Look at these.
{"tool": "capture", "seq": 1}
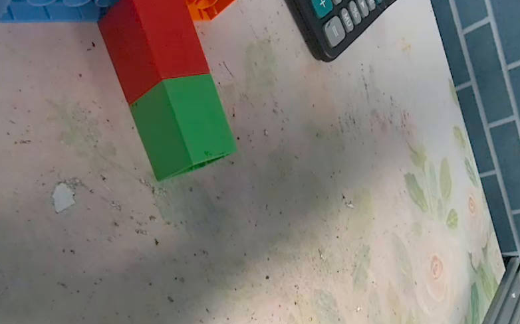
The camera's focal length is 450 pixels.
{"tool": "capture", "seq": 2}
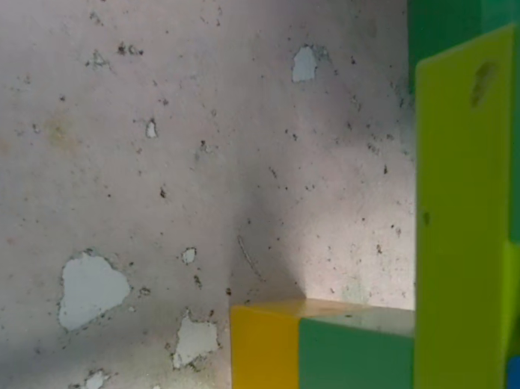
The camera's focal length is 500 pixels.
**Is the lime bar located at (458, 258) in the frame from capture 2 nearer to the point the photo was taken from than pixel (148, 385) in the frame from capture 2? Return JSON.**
{"answer": true}

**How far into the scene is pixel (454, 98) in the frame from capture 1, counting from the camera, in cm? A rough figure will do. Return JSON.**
{"answer_cm": 58}

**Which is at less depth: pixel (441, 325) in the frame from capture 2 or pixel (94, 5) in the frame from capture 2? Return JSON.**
{"answer": "pixel (441, 325) in the frame from capture 2"}

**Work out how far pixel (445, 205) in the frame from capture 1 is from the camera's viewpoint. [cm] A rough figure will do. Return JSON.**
{"answer_cm": 50}

